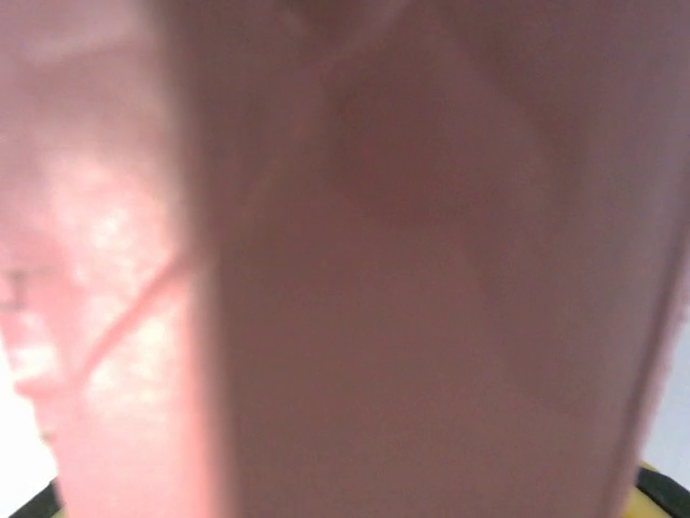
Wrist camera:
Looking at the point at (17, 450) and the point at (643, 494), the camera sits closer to the point at (643, 494).
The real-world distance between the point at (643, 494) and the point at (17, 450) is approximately 168 mm.
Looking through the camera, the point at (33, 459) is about 136 mm away.
